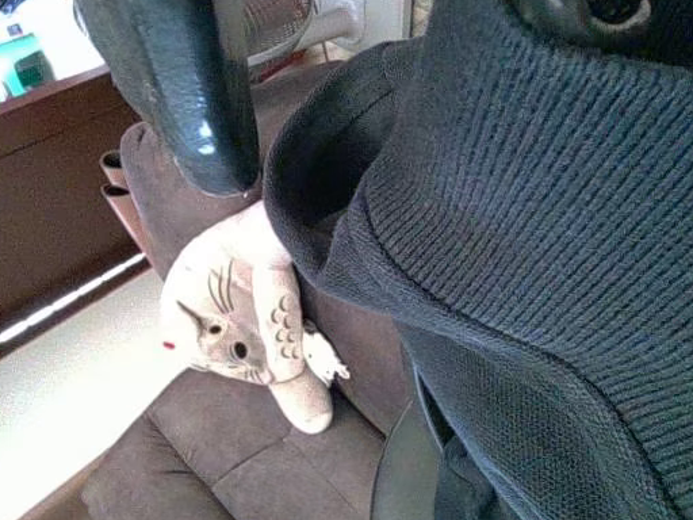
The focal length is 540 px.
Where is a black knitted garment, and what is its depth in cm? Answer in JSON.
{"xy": [550, 221], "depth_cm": 6.1}
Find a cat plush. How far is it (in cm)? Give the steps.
Pixel: (232, 313)
Opposite edges: (191, 368), (301, 310)
Size in pixels = √((301 − 191)² + (368 − 310)²) = 124 px
Physical size ≈ 19.2 cm
Depth = focal length × physical size ÷ size in pixels = 540 × 19.2 ÷ 124 = 83.6 cm
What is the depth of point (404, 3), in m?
0.88
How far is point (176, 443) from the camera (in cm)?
100.5
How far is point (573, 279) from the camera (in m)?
0.06
